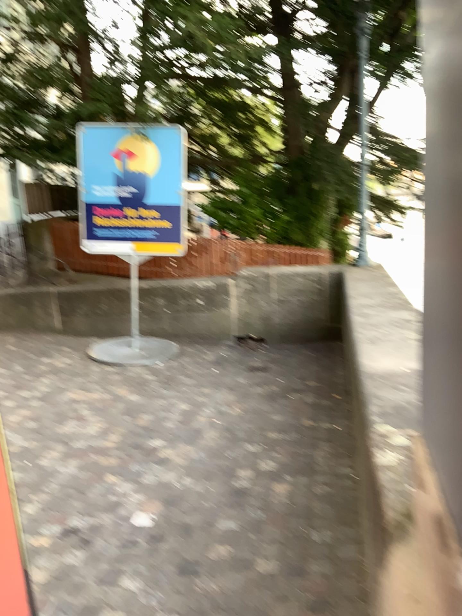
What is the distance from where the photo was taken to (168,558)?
2166 mm

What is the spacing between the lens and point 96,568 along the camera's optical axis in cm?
213

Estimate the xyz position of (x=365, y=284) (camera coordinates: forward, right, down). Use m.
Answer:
(4.39, 1.14, -0.19)

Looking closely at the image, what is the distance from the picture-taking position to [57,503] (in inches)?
103

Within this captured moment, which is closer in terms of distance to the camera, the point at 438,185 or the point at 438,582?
the point at 438,185

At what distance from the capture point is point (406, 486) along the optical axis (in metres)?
1.23

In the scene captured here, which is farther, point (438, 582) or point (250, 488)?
point (250, 488)

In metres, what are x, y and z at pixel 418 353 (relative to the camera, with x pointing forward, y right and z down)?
(2.46, 0.89, 0.23)

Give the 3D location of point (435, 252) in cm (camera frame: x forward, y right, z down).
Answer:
(85, 34, -9)

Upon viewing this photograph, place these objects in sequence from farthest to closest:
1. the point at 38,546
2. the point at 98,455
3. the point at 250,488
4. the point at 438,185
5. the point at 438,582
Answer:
1. the point at 98,455
2. the point at 250,488
3. the point at 38,546
4. the point at 438,582
5. the point at 438,185

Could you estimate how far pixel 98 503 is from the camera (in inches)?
103

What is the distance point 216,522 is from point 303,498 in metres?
0.45

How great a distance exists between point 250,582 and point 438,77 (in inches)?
73.6

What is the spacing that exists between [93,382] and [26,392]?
56 cm

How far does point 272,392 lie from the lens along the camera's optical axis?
13.6 ft

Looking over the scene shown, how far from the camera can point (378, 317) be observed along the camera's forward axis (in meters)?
3.20

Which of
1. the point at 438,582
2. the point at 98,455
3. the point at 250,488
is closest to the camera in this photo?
the point at 438,582

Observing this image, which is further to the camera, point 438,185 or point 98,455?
point 98,455

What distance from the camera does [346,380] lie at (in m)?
4.37

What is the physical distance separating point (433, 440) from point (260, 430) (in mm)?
2541

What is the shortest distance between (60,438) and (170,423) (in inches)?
28.9

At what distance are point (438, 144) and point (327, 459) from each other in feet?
7.90

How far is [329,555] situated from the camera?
6.92 ft
